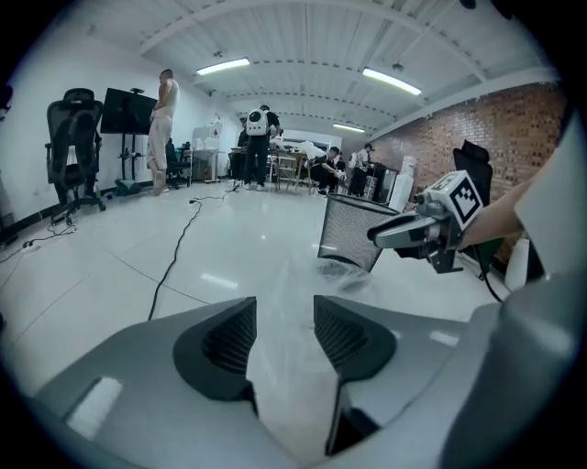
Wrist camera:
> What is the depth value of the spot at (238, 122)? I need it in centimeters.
About 454.9 cm
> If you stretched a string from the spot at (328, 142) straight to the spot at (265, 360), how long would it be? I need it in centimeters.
About 613.2 cm
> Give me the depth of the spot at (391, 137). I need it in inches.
About 130.6 in
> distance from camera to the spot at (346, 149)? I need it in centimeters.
About 479.5 cm
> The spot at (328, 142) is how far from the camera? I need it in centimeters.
About 476.0 cm
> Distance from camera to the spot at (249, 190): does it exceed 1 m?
Yep
